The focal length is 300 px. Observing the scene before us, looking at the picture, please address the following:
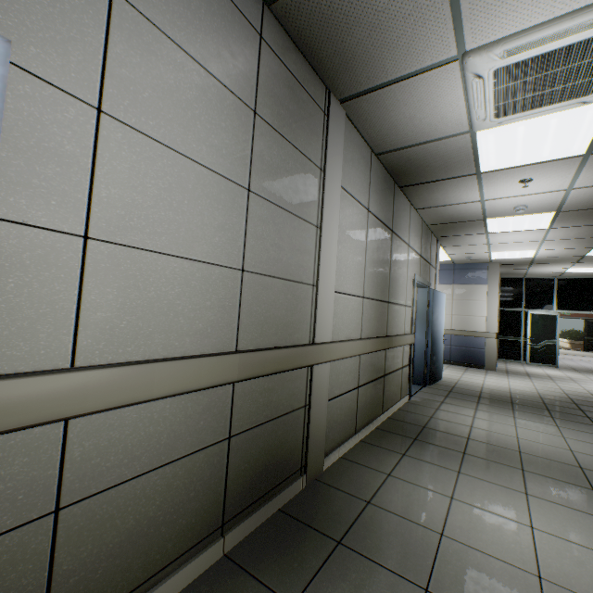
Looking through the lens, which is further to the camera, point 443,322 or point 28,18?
point 443,322

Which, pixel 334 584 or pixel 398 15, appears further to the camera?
pixel 398 15

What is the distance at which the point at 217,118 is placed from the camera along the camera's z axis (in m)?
1.58

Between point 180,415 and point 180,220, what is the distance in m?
0.95

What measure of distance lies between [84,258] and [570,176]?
5094 mm

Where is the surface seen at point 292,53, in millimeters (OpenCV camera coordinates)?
(-30, -1730, 2109)

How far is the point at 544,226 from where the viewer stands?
556 centimetres

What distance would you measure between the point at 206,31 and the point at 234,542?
9.22 ft

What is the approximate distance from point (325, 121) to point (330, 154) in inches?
10.5

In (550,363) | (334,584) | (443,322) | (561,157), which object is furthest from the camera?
(550,363)

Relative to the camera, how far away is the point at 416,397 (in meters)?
5.34

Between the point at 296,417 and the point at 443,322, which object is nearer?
the point at 296,417

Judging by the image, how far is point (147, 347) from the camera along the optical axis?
51.2 inches

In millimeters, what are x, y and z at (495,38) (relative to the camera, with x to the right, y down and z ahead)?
(1318, -1711, 1966)

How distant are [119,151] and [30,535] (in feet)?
4.59

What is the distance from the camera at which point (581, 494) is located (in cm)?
254

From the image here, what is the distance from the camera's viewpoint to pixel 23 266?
3.14 feet

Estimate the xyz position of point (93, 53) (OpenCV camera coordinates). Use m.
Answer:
(-0.75, -0.90, 1.10)

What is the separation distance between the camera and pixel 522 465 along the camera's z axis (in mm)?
2990

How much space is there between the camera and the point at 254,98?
181 centimetres

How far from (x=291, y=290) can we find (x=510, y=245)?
7108mm

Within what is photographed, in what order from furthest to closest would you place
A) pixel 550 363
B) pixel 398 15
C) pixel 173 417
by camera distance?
pixel 550 363, pixel 398 15, pixel 173 417

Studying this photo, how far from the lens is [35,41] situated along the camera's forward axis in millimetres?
964
